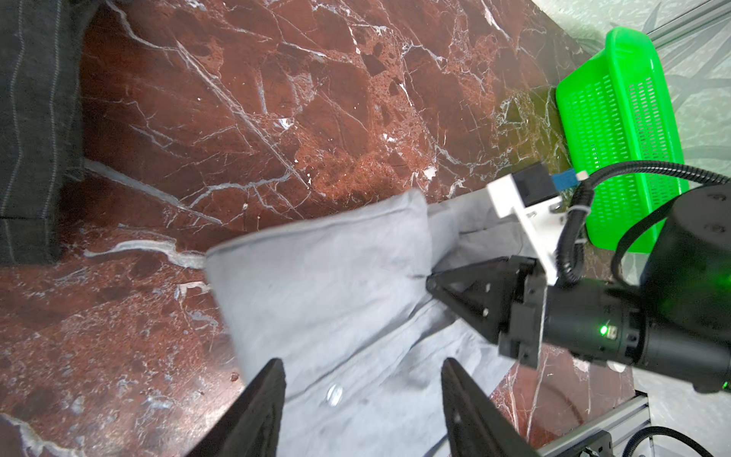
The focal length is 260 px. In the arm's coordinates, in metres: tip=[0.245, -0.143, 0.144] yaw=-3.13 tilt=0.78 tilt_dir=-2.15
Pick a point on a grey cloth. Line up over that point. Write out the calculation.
Grey cloth: pixel (323, 299)
Where the gripper would land: (288, 323)
Offset right in the image ≈ 0.026 m
Offset up in the image ≈ 0.015 m
Image right, in the arm's axes = (cos(yaw), sin(yaw)) = (cos(-3.13), sin(-3.13)) = (-1.000, -0.012)
Image up, in the arm's axes = (-sin(yaw), cos(yaw)) = (0.012, -1.000)
Move = offset right × image right + offset up × image up = 0.026 × (-1.000, -0.012) + 0.015 × (0.012, -1.000) = (-0.026, -0.015) m
New position = tip + move = (0.245, -0.143) + (-0.026, -0.015) = (0.219, -0.158) m
Distance to move = √((-0.026)² + (-0.015)²) = 0.030 m
Lined up to begin with (within 0.02 m)? 0.030 ≥ 0.02, so no
